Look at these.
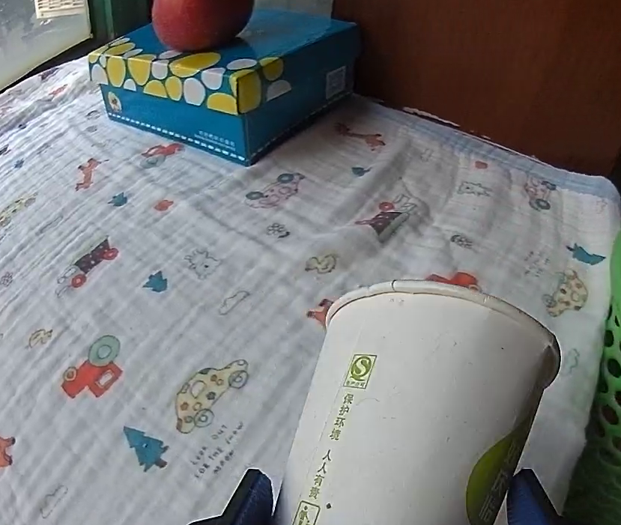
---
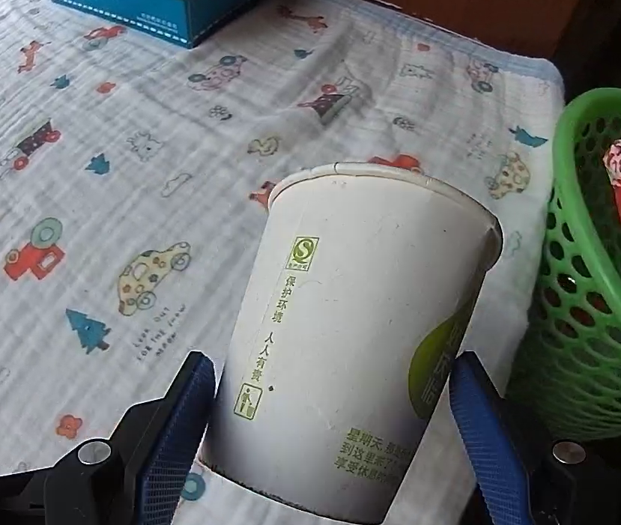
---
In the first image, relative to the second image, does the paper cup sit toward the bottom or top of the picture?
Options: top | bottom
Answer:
bottom
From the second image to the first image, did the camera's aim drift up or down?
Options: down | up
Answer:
up
